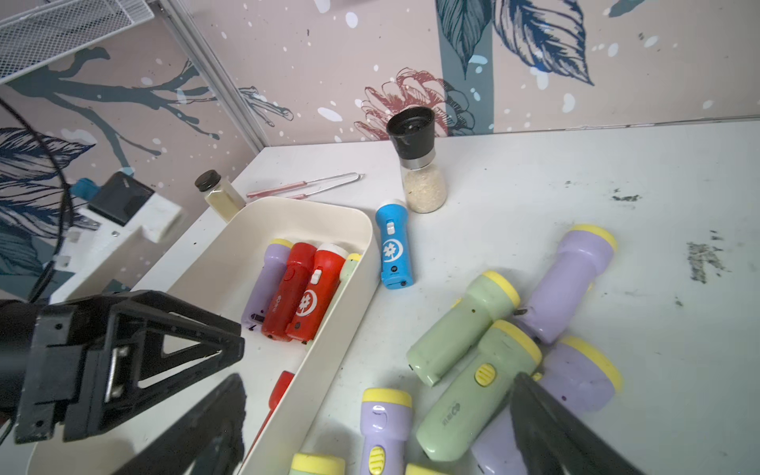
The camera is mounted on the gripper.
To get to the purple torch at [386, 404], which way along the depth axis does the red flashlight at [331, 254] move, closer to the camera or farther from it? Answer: closer
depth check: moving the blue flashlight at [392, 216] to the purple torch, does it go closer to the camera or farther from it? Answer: closer
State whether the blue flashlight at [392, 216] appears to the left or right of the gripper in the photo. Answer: right
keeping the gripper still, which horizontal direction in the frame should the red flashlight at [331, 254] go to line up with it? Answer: right
